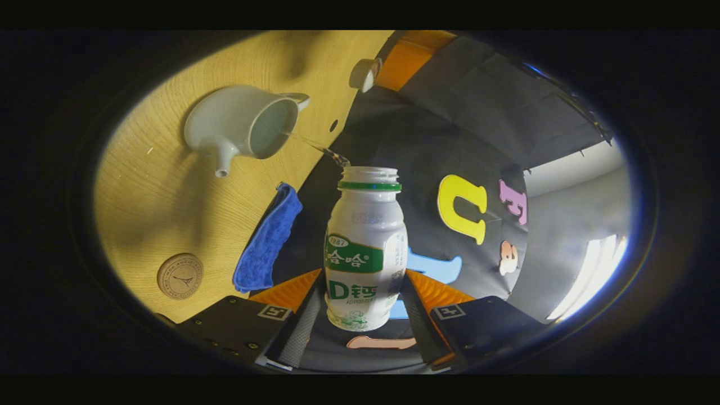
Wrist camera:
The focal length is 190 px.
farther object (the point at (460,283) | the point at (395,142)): The point at (395,142).
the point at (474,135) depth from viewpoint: 74.1 centimeters.
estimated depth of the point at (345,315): 12.8 centimeters.
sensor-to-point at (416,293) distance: 10.6 centimeters.
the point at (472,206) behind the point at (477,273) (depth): 10.6 centimeters.
